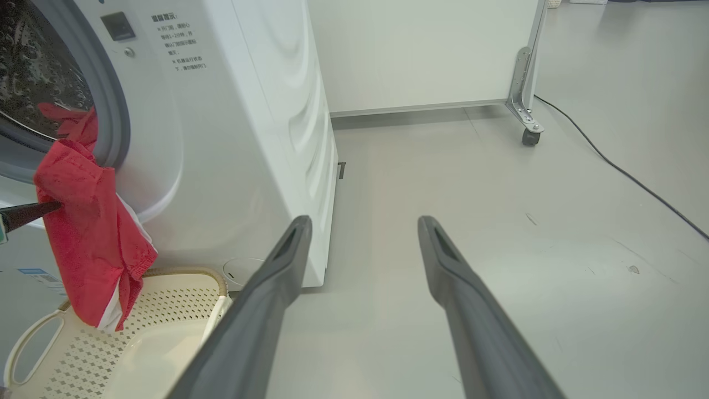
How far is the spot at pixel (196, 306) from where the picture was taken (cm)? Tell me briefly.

Somewhere near 49.3 cm.

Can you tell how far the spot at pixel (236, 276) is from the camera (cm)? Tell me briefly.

About 48.9 cm from the camera.

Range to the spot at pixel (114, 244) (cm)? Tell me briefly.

It's about 35.7 cm away.

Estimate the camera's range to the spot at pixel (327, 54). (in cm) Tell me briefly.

Somewhere near 78.4 cm.

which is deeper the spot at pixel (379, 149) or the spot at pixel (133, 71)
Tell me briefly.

The spot at pixel (379, 149) is the more distant one.

